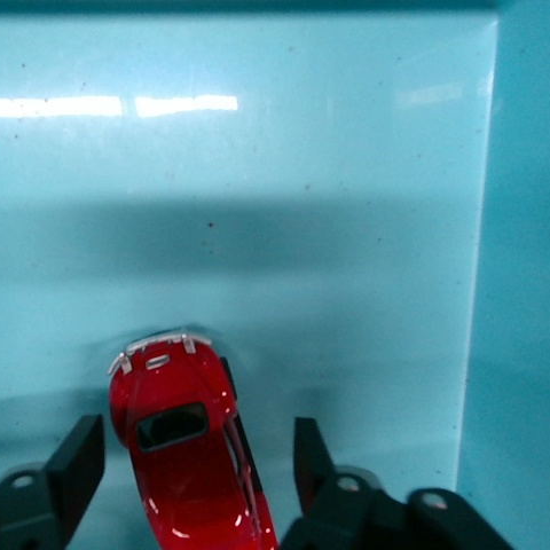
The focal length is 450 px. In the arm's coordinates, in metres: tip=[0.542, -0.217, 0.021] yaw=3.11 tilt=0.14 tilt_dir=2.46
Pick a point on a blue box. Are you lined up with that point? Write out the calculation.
Blue box: at (206, 172)
Where the gripper would land: (201, 438)
Gap right in the image ≈ 0.005 m
Gap up in the image ≈ 0.096 m
Image right, in the arm's axes = (cos(yaw), sin(yaw)) = (cos(3.11), sin(3.11)) = (-1.000, 0.032)
Image up, in the arm's axes = (-sin(yaw), cos(yaw)) = (-0.032, -1.000)
Move = gap right * image right + gap up * image up = 0.005 * (-1.000, 0.032) + 0.096 * (-0.032, -1.000) = (-0.008, -0.096) m
Target = tip + move = (0.542, -0.217) + (-0.008, -0.096) = (0.534, -0.313) m
Distance to move = sqrt((-0.008)^2 + (-0.096)^2) = 0.096 m
Lined up (within 0.02 m)? 0.096 >= 0.02, so no
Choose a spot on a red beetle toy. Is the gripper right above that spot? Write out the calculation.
Red beetle toy: at (182, 457)
Where the gripper would land: (201, 438)
Gap right in the image ≈ -0.007 m
Gap up in the image ≈ 0.003 m
Image right, in the arm's axes = (cos(yaw), sin(yaw)) = (cos(3.11), sin(3.11)) = (-1.000, 0.032)
Image up, in the arm's axes = (-sin(yaw), cos(yaw)) = (-0.032, -1.000)
Move = gap right * image right + gap up * image up = -0.007 * (-1.000, 0.032) + 0.003 * (-0.032, -1.000) = (0.007, -0.003) m
Target = tip + move = (0.542, -0.217) + (0.007, -0.003) = (0.549, -0.220) m
Distance to move = sqrt(0.007^2 + (-0.003)^2) = 0.008 m
Lined up (within 0.02 m)? 0.008 < 0.02, so yes
